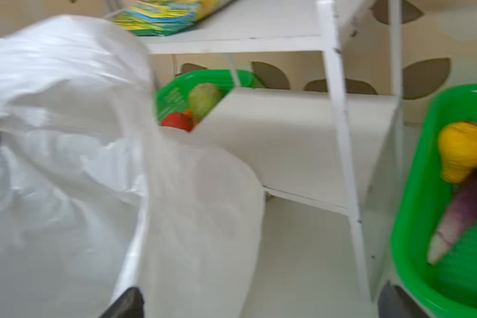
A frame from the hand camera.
Best lateral move for the gripper to line up with the long purple vegetable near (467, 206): right.
Considering only the image's vertical axis, the way the yellow toy fruit near (464, 142) lies from the long purple vegetable is up.
On the horizontal axis of the image, the gripper is positioned relative to the yellow toy fruit near (464, 142) on the left.
